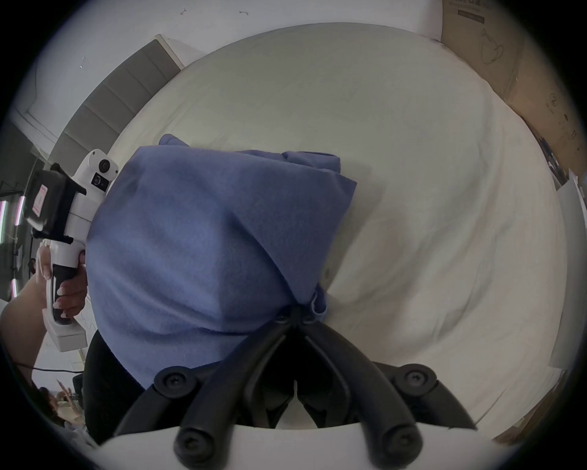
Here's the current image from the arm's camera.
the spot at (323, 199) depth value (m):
0.100
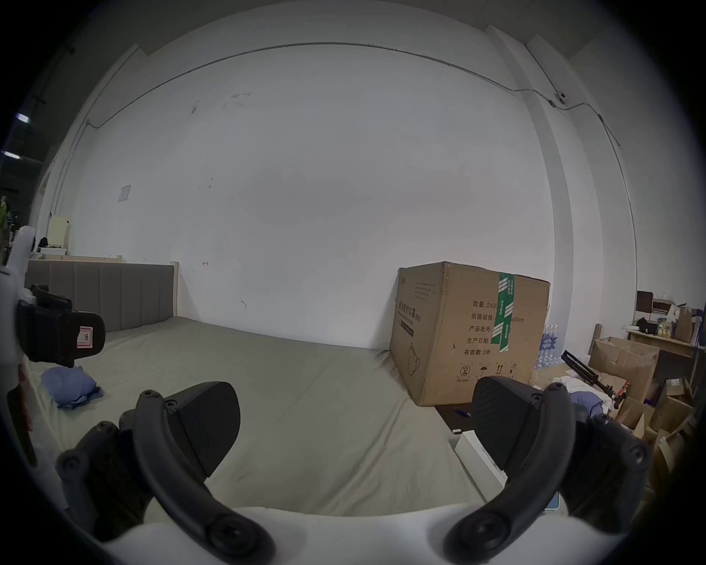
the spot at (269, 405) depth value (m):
0.517
